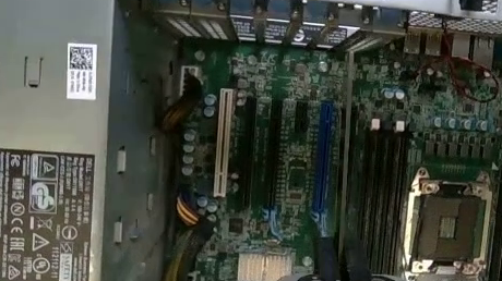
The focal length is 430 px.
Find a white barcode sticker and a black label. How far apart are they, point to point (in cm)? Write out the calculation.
White barcode sticker: at (81, 73), depth ≈ 19.7 cm
Black label: at (35, 194), depth ≈ 19.9 cm
Offset across the image ≈ 6.1 cm
Depth offset = 19.9 − 19.7 = 0.2 cm
Straight-line distance = √(offset across the image² + depth offset²) = √(6.1² + 0.2²) = 6.1 cm
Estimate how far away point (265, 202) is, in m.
0.35
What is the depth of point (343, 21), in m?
0.24
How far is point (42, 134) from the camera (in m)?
0.20
